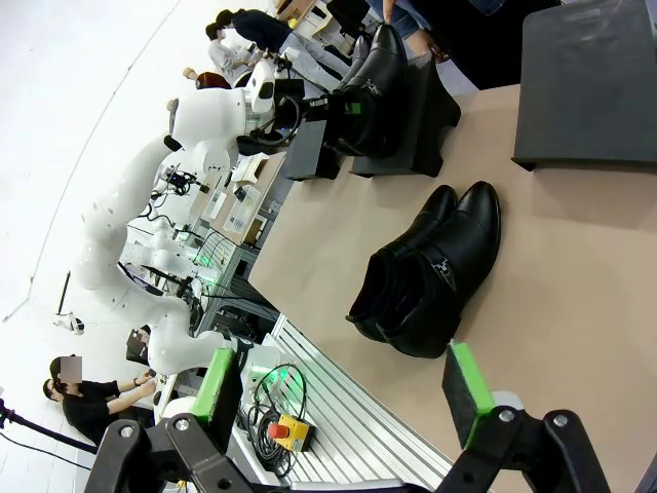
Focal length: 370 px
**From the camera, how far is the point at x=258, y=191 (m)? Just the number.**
1.78

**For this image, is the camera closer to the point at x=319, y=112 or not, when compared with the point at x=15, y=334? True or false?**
true

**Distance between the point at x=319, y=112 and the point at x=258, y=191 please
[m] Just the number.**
1.16

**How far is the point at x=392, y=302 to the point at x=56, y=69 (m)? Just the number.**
4.04

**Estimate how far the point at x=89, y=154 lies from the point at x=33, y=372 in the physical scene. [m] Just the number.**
2.12

